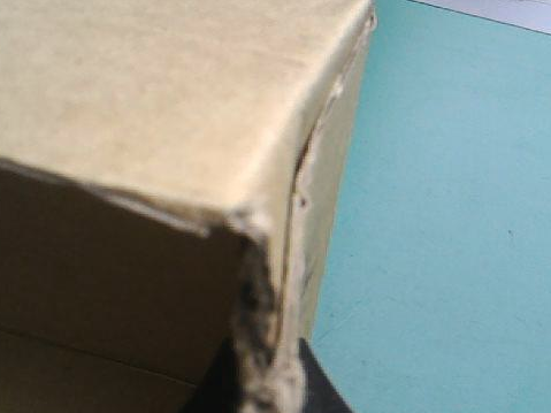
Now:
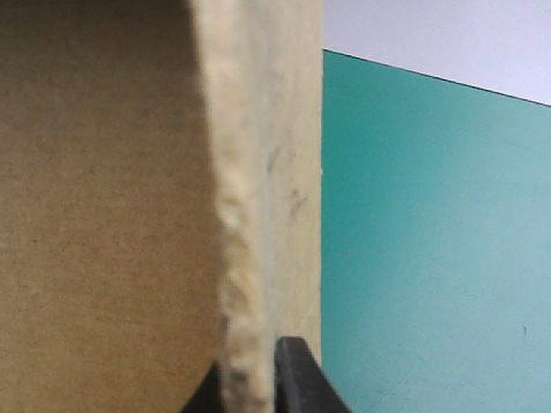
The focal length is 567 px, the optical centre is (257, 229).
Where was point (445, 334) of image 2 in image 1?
[410, 239]
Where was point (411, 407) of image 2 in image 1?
[376, 331]
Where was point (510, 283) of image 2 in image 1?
[480, 183]
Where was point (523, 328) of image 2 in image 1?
[507, 230]
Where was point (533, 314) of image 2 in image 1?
[515, 215]
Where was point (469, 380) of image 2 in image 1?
[451, 293]
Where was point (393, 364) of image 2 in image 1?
[345, 277]
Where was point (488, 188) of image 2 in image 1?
[435, 87]
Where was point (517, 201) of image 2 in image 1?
[471, 101]
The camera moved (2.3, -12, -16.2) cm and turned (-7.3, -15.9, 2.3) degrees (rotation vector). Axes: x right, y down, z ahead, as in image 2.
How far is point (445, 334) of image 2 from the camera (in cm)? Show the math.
Same point in image 1: (410, 239)
Lens distortion: small
Corrected for the turn = (410, 239) rotated by (7.3, 15.9, -2.3) degrees = (599, 152)
Shift in y = 152 - 334 = -182 px
Pixels from centre = 152 - 229 = -77 px
Depth = (focal length * move down - pixels from centre * move ahead) / shift = (567 * (-12) - (-77) * (-16.2)) / (-182) = (-6804 - 1247.4) / (-182) = -8051.4 / (-182) = 44.2 cm
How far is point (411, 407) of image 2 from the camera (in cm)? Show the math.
Same point in image 1: (376, 331)
Lens distortion: small
Corrected for the turn = (376, 331) rotated by (7.3, 15.9, -2.3) degrees = (555, 255)
Shift in y = 255 - 407 = -152 px
Pixels from centre = 255 - 229 = 26 px
Depth = (focal length * move down - pixels from centre * move ahead) / shift = (567 * (-12) - 26 * (-16.2)) / (-152) = (-6804 - (-421.2)) / (-152) = -6382.8 / (-152) = 42.0 cm
